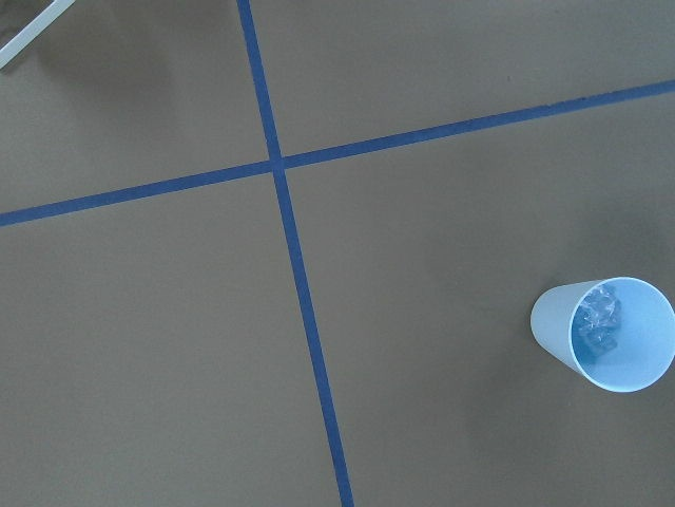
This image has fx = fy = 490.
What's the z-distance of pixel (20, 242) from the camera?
391 mm.
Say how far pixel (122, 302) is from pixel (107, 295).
14 mm.
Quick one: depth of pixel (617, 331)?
378 mm.
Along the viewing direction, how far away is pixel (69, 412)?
390 mm.
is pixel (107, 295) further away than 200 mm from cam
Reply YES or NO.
YES.
